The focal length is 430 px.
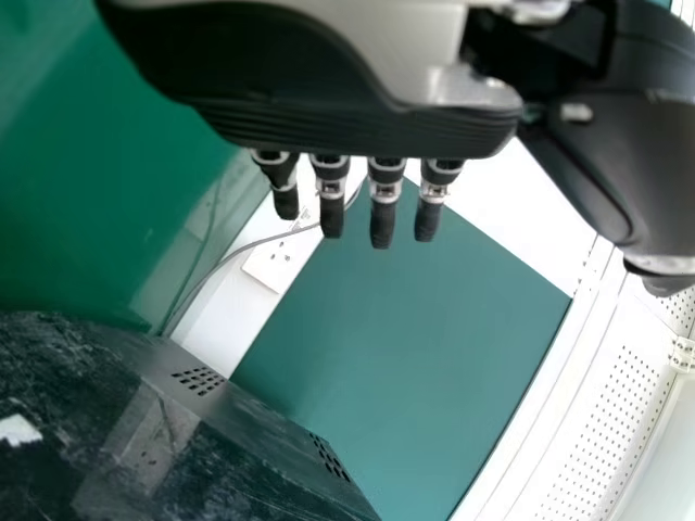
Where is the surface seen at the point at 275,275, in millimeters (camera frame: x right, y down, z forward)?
(-115, 36, 582)

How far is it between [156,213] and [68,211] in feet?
0.355

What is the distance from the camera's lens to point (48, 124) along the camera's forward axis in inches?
6.39

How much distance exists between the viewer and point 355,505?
0.247 meters

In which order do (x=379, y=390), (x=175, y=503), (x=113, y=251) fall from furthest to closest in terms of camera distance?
(x=379, y=390) → (x=113, y=251) → (x=175, y=503)

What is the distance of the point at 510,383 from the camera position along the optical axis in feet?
2.108

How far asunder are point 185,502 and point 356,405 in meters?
0.479

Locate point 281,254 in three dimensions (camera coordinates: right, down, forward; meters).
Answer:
(-0.106, 0.008, 0.587)

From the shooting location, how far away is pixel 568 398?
65.0cm

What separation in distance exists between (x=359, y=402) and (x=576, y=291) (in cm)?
41.2

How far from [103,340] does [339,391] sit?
0.401m

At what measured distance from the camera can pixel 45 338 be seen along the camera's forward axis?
17.7 cm

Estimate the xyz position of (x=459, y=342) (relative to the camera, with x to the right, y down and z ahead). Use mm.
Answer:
(155, 143, 634)

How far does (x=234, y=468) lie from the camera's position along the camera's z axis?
193 millimetres

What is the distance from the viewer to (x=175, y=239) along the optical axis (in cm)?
37.0

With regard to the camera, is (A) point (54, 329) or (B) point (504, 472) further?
(B) point (504, 472)

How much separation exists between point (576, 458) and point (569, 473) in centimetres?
3.0

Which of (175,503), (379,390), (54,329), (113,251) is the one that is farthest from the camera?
(379,390)

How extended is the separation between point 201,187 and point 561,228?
0.593 m

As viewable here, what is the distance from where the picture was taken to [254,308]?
1.889 ft

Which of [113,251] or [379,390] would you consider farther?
[379,390]

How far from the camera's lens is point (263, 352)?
576 mm

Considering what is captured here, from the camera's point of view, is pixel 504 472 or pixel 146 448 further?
pixel 504 472
